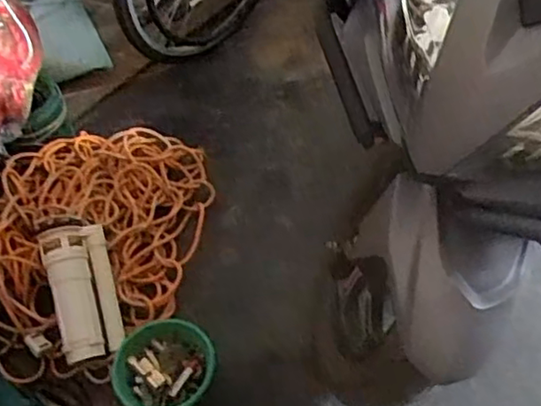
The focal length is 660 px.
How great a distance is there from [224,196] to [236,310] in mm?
246

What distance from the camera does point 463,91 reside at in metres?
0.625

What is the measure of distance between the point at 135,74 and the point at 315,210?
0.606m

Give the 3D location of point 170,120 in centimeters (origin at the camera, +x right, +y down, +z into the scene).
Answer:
(-22.6, -18.7, 148.9)

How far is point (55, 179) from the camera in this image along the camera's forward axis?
4.493 ft

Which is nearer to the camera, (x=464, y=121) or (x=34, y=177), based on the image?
(x=464, y=121)

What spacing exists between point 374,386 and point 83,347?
20.27 inches

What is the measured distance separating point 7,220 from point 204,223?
372mm

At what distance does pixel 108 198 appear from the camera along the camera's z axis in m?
1.311

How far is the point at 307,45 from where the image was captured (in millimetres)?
1702

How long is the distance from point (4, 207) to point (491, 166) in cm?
90.8

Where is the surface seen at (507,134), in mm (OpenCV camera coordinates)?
(242, -70, 665)

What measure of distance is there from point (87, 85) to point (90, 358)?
2.292 feet

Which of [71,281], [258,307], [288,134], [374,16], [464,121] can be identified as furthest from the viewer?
[288,134]

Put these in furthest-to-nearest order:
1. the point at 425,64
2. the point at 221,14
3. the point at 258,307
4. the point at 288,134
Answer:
the point at 221,14 > the point at 288,134 > the point at 258,307 > the point at 425,64

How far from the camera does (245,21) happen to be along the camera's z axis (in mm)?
1694

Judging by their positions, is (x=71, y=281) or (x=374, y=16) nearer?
(x=374, y=16)

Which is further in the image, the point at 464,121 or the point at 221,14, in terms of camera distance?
the point at 221,14

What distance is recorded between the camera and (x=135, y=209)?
4.311 ft

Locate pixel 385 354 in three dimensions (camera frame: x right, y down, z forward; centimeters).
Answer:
(15.8, 20.8, 89.9)

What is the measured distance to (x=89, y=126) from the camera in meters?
1.557

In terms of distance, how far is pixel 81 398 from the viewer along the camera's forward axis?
1.177 metres

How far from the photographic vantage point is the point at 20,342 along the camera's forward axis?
3.887ft
